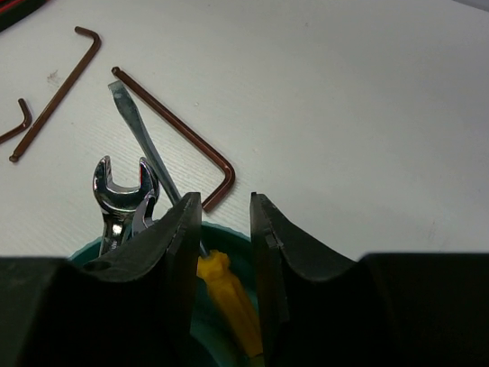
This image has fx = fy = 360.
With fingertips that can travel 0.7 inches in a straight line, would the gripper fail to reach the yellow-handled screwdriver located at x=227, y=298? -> Yes
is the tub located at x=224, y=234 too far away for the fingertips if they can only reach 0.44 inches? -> Yes
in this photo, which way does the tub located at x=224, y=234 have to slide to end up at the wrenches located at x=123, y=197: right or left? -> Left
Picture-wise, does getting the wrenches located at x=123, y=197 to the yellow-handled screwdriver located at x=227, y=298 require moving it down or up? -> Down
